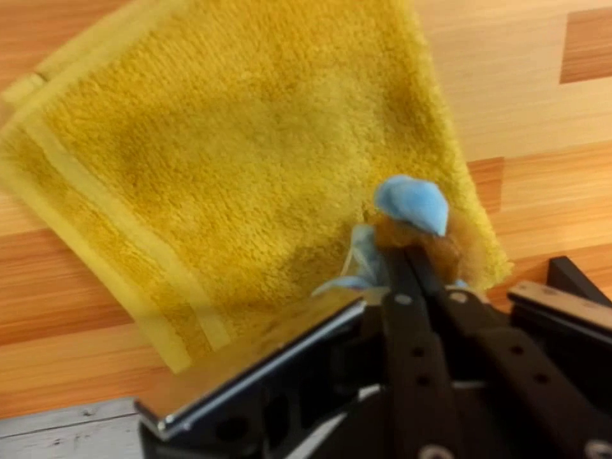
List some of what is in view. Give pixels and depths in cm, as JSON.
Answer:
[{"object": "folded mustard-yellow terry towel", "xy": [269, 160], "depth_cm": 19.9}]

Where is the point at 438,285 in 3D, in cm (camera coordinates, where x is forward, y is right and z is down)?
(13.6, 3.9, 1.7)

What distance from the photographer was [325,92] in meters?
0.187

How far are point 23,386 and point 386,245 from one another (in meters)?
0.216

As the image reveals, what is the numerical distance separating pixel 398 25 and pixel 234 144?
0.080m

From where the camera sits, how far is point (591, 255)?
25.0 cm

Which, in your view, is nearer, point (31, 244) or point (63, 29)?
point (63, 29)

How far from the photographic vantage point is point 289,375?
0.102 meters

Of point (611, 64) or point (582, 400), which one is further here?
point (611, 64)

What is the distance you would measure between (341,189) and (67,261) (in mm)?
134

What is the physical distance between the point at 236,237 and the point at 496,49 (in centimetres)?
13.9

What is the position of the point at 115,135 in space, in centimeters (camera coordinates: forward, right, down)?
(19.4, -7.7, -3.8)

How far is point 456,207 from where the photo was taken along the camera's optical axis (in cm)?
21.2

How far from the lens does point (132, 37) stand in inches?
7.02

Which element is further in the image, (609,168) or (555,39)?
(609,168)

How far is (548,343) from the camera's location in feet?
0.376

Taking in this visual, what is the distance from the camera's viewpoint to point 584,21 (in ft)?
0.626

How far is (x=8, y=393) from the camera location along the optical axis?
0.262 metres
